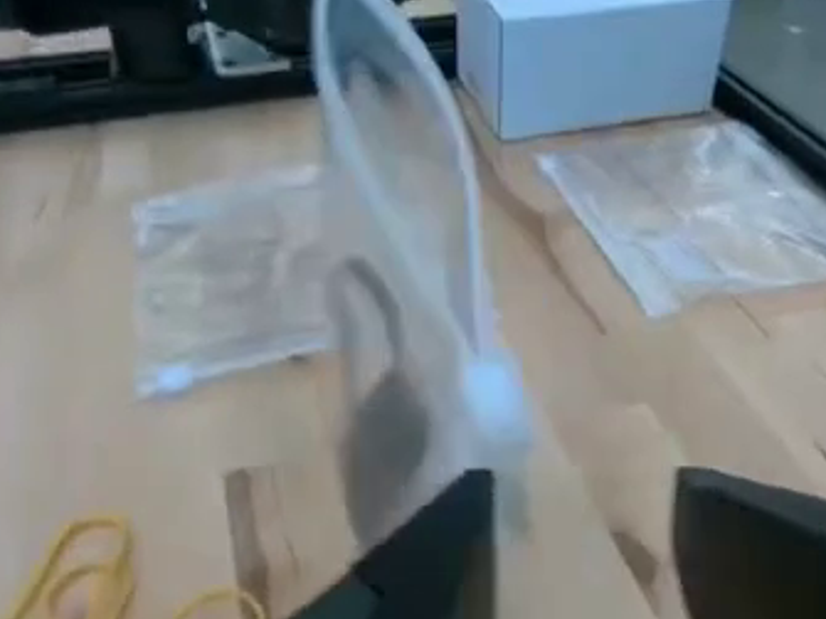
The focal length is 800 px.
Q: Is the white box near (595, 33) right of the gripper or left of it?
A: Right.
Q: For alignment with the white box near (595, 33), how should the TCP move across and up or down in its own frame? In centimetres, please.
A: 4.3 cm to the right; 7.3 cm up.
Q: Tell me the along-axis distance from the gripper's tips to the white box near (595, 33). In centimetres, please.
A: 43.2 cm.
